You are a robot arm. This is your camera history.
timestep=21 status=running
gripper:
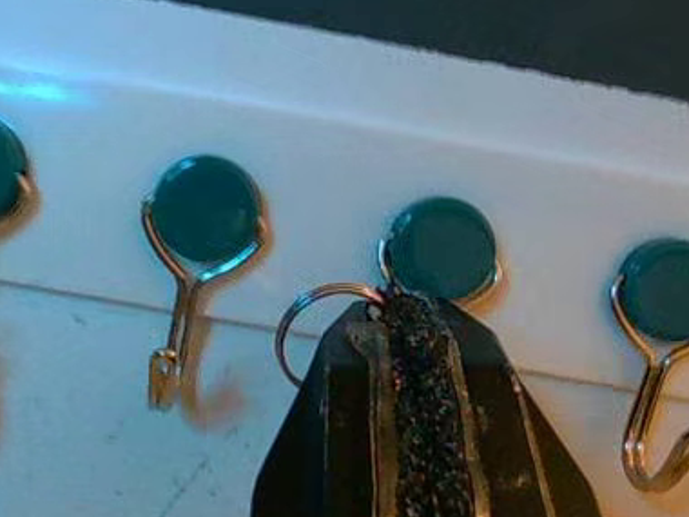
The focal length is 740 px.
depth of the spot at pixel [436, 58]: 12.8 cm
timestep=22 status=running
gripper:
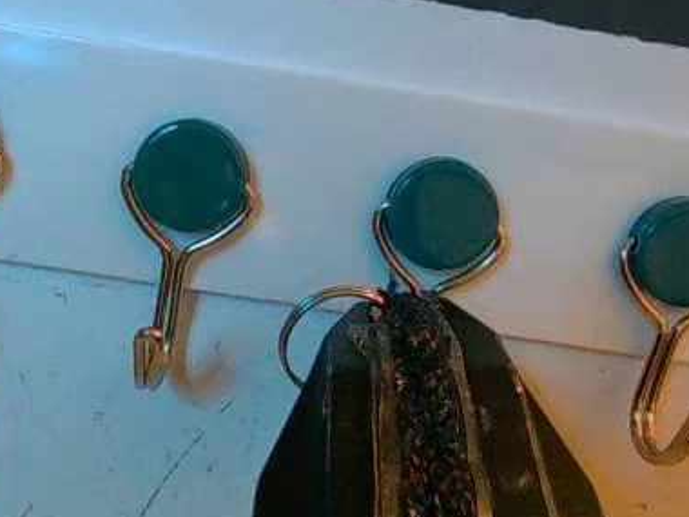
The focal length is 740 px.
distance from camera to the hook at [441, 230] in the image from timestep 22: 11.9 cm
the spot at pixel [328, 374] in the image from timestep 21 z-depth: 8.5 cm
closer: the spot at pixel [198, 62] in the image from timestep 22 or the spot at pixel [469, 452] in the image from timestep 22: The spot at pixel [469, 452] in the image from timestep 22
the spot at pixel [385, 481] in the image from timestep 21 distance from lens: 7.3 cm
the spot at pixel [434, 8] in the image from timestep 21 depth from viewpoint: 12.8 cm
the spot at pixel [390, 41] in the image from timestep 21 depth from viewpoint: 12.8 cm
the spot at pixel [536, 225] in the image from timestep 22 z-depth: 12.2 cm
